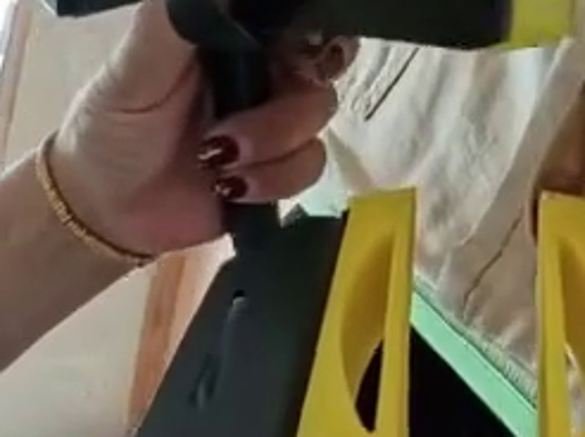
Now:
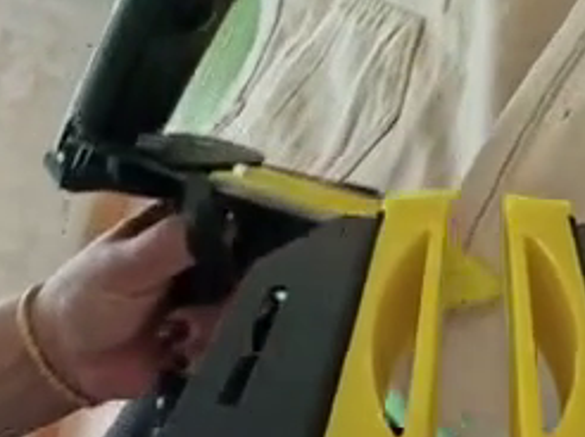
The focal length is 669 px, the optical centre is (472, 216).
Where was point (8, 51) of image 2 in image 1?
[69, 28]
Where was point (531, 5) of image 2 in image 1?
out of view
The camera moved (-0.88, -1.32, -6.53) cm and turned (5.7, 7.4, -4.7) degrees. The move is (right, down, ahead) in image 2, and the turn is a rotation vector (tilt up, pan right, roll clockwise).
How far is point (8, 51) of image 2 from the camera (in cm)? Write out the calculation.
Same point in image 1: (69, 28)
Lens distortion: too large to triangulate
Depth by eye ≈ 278.3 cm
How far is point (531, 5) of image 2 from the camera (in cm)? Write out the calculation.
Same point in image 1: out of view, so can't triangulate
Depth by eye ≈ 36.6 cm
